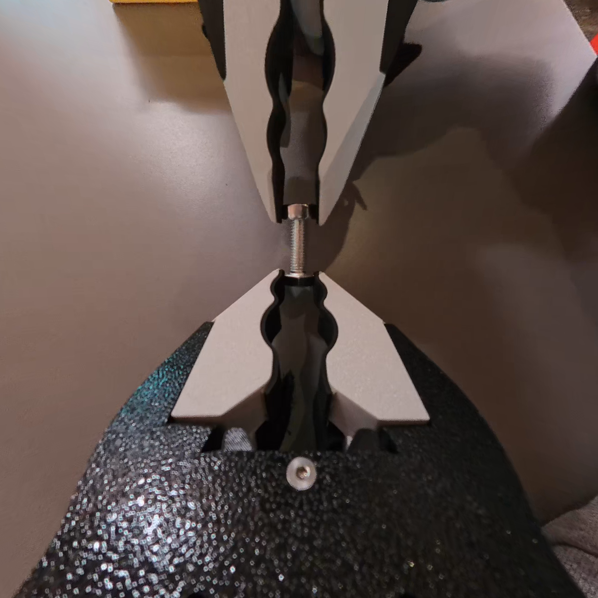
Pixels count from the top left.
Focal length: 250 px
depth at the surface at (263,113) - 11cm
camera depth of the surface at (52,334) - 14cm
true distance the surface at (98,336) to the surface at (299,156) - 17cm
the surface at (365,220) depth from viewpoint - 17cm
